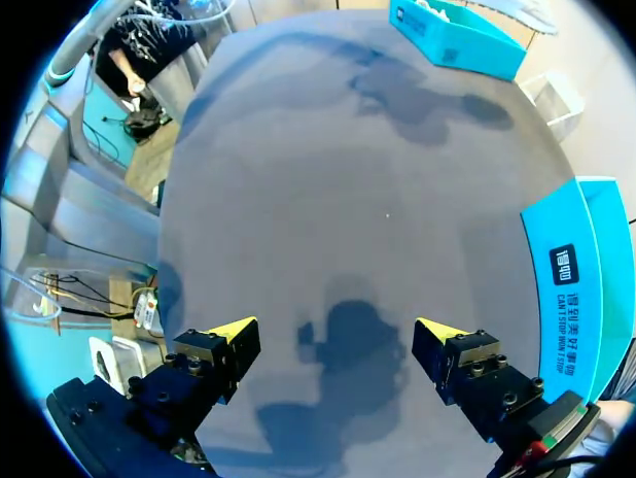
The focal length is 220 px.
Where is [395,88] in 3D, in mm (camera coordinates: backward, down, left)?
(-337, -305, -148)

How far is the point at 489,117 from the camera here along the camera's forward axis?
293 mm

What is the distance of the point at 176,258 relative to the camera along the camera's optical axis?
316 mm

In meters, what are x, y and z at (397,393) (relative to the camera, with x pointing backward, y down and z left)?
(-0.219, 0.204, -0.101)

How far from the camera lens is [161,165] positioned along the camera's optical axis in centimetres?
146.1

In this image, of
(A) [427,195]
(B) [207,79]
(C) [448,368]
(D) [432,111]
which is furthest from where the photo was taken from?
(B) [207,79]

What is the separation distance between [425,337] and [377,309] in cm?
16.7

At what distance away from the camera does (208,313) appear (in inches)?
11.18

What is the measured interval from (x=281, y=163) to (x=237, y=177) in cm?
7.8

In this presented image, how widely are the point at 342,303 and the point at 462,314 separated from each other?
0.166 m

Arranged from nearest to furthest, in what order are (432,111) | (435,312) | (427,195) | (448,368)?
(448,368) < (435,312) < (427,195) < (432,111)

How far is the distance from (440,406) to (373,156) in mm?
388

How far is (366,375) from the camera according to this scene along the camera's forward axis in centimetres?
23.3

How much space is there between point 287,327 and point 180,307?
191 millimetres

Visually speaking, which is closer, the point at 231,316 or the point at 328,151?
the point at 231,316

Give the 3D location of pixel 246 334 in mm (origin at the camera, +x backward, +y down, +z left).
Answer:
(-96, 47, 36)

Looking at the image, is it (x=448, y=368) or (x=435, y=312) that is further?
(x=435, y=312)

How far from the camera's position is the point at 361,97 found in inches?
13.35

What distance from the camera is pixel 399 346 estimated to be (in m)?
0.236

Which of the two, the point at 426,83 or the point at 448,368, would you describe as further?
the point at 426,83

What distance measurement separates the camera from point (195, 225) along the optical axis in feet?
1.062

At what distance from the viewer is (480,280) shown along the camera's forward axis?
0.236m

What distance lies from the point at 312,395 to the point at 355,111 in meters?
0.450
